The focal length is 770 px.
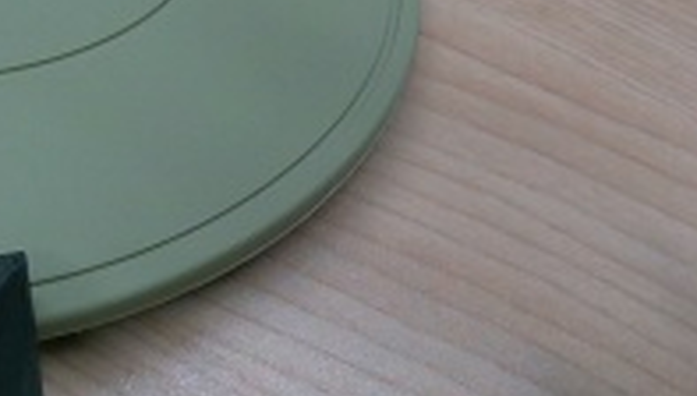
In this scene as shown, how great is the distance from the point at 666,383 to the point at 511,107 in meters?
0.054

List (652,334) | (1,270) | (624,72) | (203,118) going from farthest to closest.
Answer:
1. (624,72)
2. (652,334)
3. (203,118)
4. (1,270)

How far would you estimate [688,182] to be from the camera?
0.139 meters

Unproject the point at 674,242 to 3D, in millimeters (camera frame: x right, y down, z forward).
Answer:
(55, 8, 132)

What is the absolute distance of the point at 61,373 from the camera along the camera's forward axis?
0.332 ft

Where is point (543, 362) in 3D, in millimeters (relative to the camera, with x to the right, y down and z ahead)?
(29, 25, 117)

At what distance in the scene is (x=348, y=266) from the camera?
0.120 m

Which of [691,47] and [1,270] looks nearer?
[1,270]

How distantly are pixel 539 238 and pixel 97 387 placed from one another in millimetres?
73

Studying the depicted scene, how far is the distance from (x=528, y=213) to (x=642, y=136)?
3.0cm

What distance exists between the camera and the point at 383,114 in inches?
4.44

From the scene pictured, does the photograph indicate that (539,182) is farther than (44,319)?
Yes

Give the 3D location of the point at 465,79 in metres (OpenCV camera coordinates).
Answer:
(0.021, -0.022, 0.144)

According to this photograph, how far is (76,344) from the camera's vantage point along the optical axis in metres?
0.098

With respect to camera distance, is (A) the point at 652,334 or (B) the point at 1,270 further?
(A) the point at 652,334

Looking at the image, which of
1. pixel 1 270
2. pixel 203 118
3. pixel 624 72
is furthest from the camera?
pixel 624 72

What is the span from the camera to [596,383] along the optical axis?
117mm

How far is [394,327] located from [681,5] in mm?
98

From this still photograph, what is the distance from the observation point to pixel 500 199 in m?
0.131

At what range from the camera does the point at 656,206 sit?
0.135 m

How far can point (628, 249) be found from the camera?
0.427ft

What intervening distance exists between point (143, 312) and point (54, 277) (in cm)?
1.7
